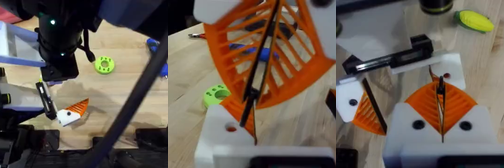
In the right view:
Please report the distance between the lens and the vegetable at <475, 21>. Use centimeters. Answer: Estimated at 34.6cm.
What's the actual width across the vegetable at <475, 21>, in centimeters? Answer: Best guess: 3.5cm.
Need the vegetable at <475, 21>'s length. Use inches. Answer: It's 3.5in long.
